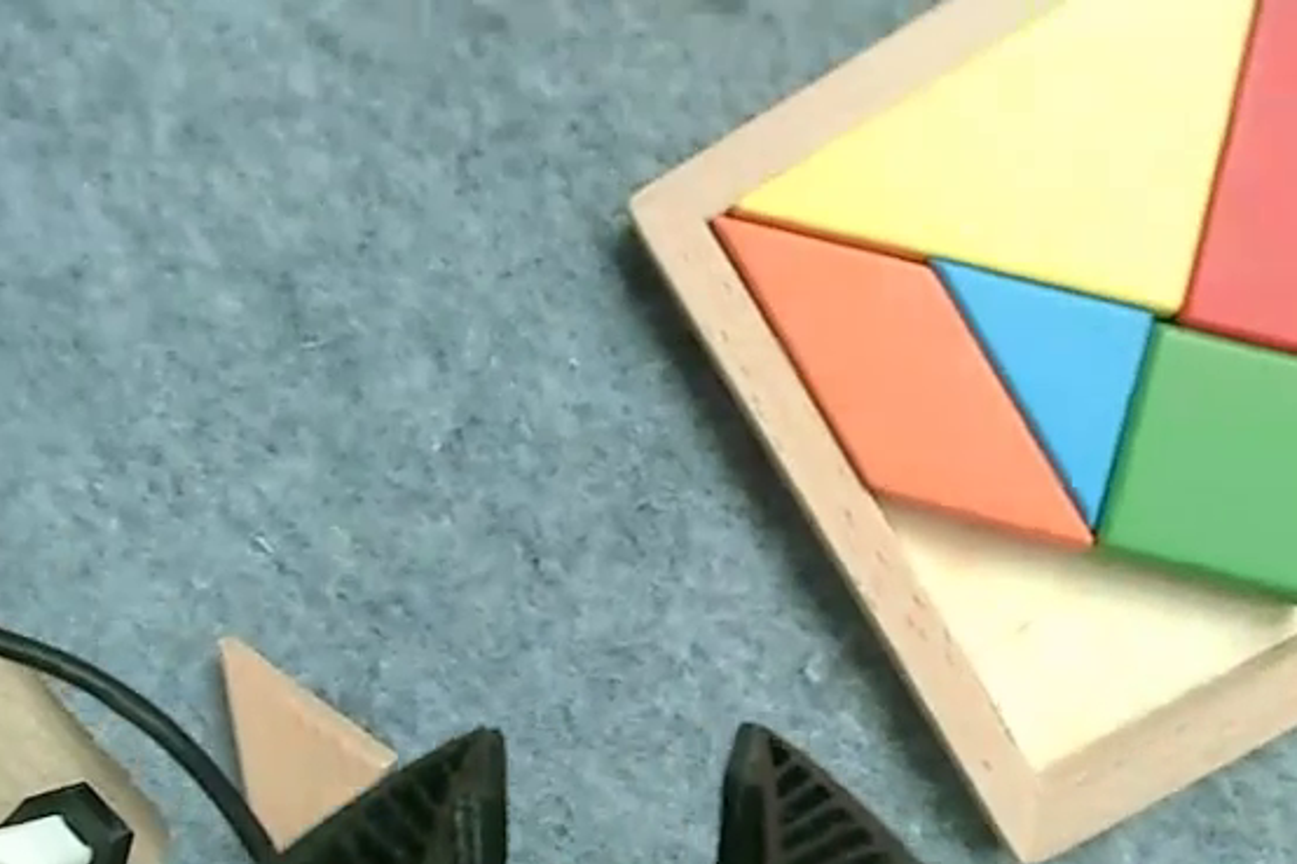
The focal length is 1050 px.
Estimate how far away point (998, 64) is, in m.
0.161
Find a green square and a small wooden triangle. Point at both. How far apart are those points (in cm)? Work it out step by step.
Green square: at (1206, 469), depth ~ 15.8 cm
Small wooden triangle: at (305, 759), depth ~ 17.0 cm
Gap in the image plane ~ 14.5 cm
Depth gap = 17.0 - 15.8 = 1.2 cm
Straight-line distance = sqrt(gap in the image plane**2 + depth gap**2) = sqrt(14.5**2 + 1.2**2) = 14.5 cm
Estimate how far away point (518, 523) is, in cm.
17.6
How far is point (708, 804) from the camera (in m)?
0.173
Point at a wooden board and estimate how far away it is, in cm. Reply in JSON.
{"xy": [1087, 684], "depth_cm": 16.5}
